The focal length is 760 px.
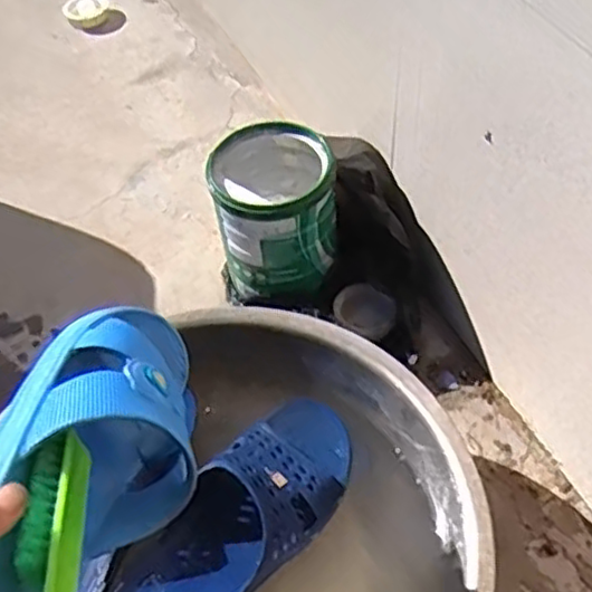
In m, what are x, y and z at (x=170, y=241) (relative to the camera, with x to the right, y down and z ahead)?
(-0.156, -0.067, 0.943)

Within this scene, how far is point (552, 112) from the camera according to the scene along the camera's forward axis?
21.19 inches

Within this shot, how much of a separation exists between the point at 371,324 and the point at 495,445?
7.19 inches

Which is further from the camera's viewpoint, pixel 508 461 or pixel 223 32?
pixel 223 32

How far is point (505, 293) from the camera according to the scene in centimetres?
67.6

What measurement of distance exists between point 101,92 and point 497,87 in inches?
27.57

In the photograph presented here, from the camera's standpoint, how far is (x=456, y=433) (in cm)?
59.6

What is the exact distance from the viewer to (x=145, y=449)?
49.9 centimetres

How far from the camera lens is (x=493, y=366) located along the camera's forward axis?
30.09 inches

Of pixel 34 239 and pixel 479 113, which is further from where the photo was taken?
pixel 34 239

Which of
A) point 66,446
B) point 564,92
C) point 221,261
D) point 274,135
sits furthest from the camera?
point 221,261

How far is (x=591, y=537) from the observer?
2.207 feet

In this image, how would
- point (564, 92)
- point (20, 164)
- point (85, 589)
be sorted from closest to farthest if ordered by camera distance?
1. point (564, 92)
2. point (85, 589)
3. point (20, 164)

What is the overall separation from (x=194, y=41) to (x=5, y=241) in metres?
0.487

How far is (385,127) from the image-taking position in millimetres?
802

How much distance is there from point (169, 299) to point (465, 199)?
1.224 feet

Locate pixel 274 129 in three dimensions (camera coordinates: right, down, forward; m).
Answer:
(-0.023, -0.174, 0.787)

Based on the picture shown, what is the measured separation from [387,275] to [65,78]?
651 millimetres

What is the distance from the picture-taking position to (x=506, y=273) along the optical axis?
664mm

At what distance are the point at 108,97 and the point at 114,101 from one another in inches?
0.56

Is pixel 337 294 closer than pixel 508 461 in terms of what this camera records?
No

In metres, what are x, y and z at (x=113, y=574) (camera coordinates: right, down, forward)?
(-0.141, 0.216, 0.587)

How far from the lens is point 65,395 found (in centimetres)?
40.0
